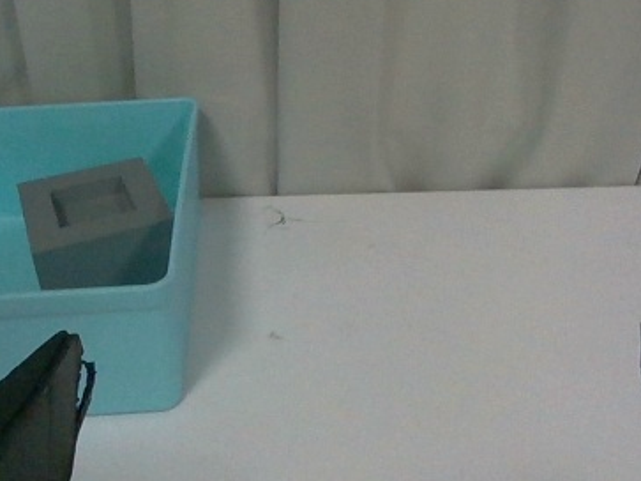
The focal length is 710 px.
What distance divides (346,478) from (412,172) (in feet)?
1.009

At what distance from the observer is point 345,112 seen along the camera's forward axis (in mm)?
573

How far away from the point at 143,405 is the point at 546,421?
0.786 feet

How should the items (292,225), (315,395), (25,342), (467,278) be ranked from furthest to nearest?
(292,225) > (467,278) > (315,395) > (25,342)

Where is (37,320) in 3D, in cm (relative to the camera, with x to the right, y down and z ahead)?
(-14.9, 4.2, 36.8)

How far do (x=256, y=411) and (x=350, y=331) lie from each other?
9.2 centimetres

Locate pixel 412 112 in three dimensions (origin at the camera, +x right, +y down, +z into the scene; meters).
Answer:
(0.076, -0.108, 0.588)

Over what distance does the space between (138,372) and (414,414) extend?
0.543 ft

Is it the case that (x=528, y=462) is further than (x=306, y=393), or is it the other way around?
(x=306, y=393)

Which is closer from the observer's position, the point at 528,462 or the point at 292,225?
the point at 528,462

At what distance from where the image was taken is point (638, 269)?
55.2 centimetres

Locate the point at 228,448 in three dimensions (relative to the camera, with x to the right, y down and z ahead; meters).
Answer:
(-0.053, 0.119, 0.413)

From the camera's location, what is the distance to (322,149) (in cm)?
59.6

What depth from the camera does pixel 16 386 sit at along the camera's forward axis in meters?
0.085

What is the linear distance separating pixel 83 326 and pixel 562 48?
41.7 centimetres

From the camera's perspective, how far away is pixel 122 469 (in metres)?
0.398

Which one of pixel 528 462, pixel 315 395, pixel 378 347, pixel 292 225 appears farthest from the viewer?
pixel 292 225

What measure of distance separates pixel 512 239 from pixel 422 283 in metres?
0.097

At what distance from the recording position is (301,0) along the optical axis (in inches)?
19.87

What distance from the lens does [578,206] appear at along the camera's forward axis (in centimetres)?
62.2

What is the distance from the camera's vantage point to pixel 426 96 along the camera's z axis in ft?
1.900

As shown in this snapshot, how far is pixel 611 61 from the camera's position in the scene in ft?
1.843

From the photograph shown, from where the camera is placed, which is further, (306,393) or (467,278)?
(467,278)
